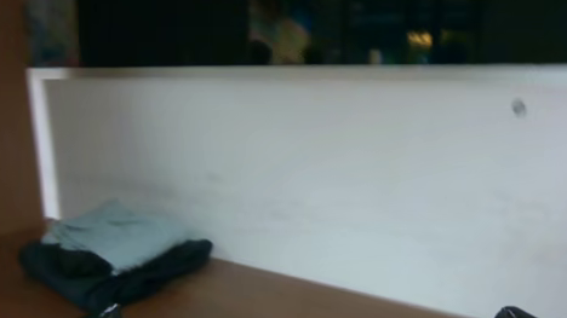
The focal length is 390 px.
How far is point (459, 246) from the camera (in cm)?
61.5
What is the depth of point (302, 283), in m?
0.72
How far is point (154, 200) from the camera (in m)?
0.87
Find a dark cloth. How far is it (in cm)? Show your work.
Position in the image: (70, 271)
Edge pixels: (31, 276), (183, 275)
Apparent span = sqrt((183 - 31)^2 + (276 - 275)^2) = 152 px
Real span ≈ 26.1 cm
Distance from the camera = focal length * real span / apparent span = 390 * 26.1 / 152 = 67.0 cm
